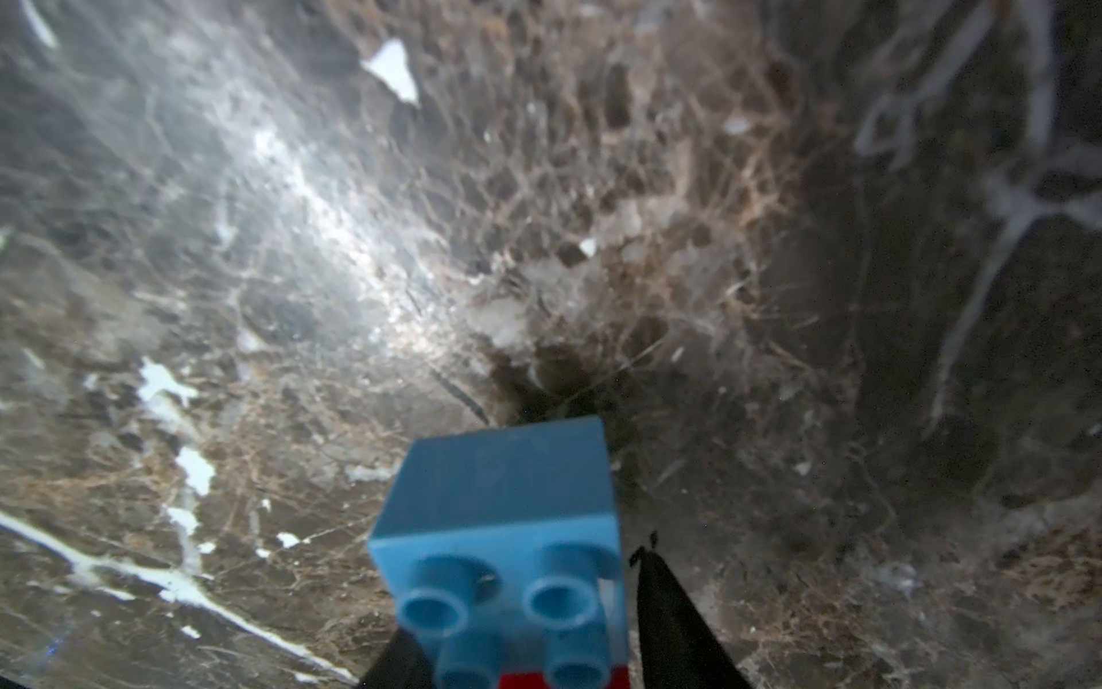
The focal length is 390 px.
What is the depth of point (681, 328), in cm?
7.7
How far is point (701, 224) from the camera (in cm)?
6.7
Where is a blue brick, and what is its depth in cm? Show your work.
Pixel: (495, 537)
Endpoints: (386, 580), (620, 549)
Size in the image = sqrt((620 - 386)^2 + (580 - 549)^2) = 236 px
Actual size ≈ 3.1 cm
Distance from the camera = focal length * actual size / size in the image = 390 * 3.1 / 236 = 5.1 cm
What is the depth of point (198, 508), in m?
0.103
